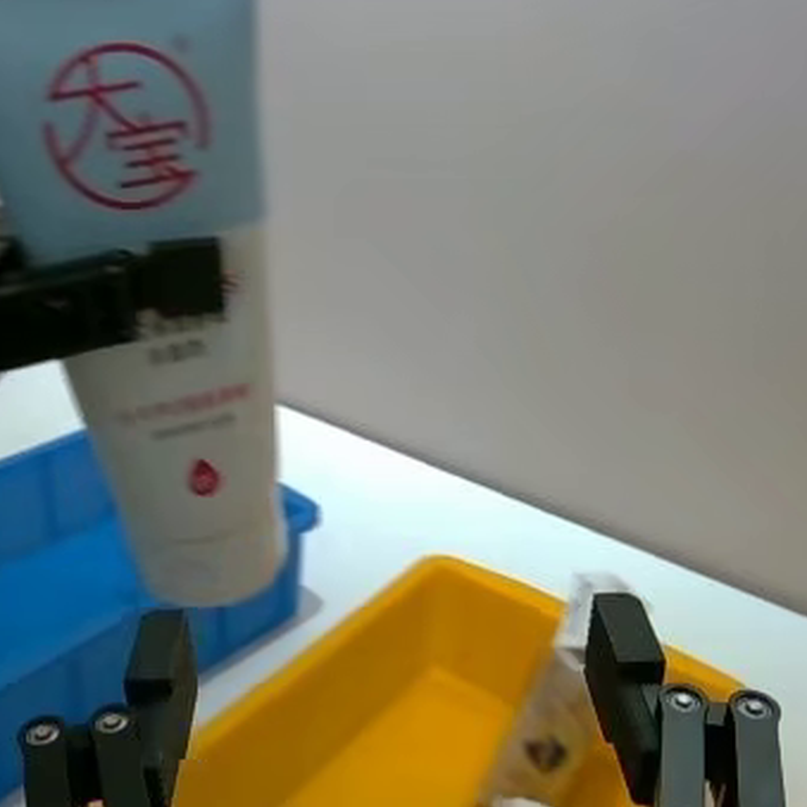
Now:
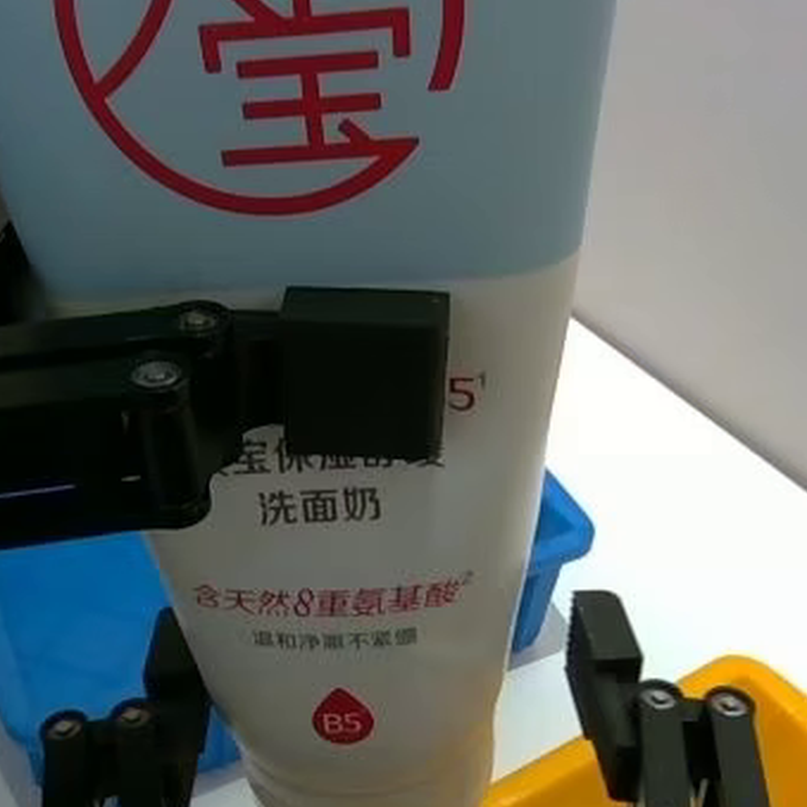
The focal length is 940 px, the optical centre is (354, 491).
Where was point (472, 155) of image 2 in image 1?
[240, 177]
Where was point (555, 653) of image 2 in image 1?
[312, 613]
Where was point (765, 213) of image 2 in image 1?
[383, 286]
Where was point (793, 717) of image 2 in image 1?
[473, 579]
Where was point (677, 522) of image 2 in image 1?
[376, 514]
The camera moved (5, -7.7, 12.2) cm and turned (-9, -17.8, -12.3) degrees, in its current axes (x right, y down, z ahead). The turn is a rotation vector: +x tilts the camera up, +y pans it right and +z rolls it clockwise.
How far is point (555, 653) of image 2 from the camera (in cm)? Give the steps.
Match in image 1: (312, 613)
Lens distortion: small
Without the rotation = (312, 613) rotated by (9, 17.8, 12.3) degrees = (598, 486)
Parallax in y = 486 - 653 = -167 px
Pixels from centre = 486 - 491 = -5 px
Depth = (focal length × move down - pixels from centre × move ahead) / parallax = (940 × (-7.7) - (-5) × 12.2) / (-167) = (-7238 - (-61)) / (-167) = -7177 / (-167) = 43.0 cm
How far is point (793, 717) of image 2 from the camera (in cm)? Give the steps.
Match in image 1: (473, 579)
Lens distortion: small
Without the rotation = (473, 579) rotated by (9, 17.8, 12.3) degrees = (782, 491)
Parallax in y = 491 - 717 = -226 px
Pixels from centre = 491 - 491 = 0 px
Depth = (focal length × move down - pixels from centre × move ahead) / parallax = (940 × (-7.7) - 0 × 12.2) / (-226) = (-7238 - 0) / (-226) = -7238 / (-226) = 32.0 cm
